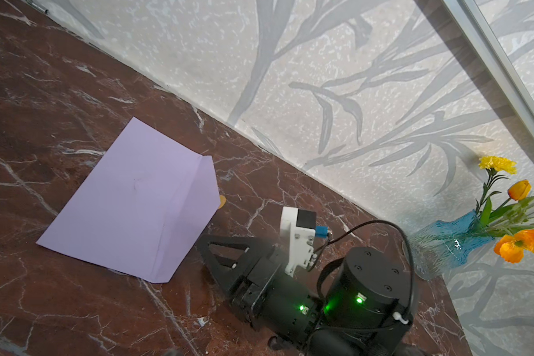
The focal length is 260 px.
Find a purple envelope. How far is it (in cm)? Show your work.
Pixel: (131, 221)
Edges: (88, 176), (191, 246)
Size in pixels = √((191 − 88)² + (246 − 176)²) = 125 px
Actual size ≈ 14.4 cm
Depth = focal length × actual size / size in pixels = 260 × 14.4 / 125 = 30.0 cm
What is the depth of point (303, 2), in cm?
42.3
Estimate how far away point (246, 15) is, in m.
0.432
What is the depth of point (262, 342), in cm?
34.5
